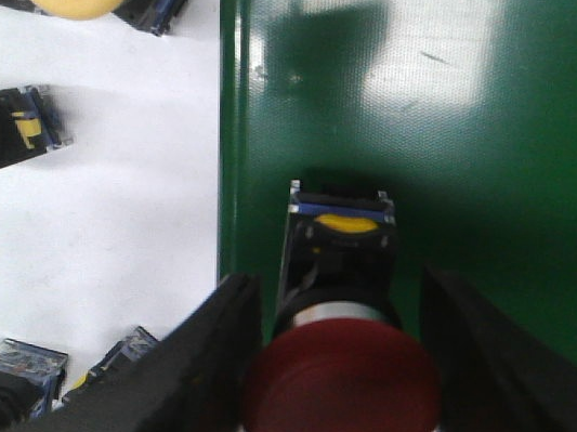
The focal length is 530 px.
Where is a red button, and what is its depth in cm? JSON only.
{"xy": [336, 389], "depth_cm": 9.7}
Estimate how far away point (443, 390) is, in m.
0.109
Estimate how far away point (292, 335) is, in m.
0.100
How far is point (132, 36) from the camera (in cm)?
23.7
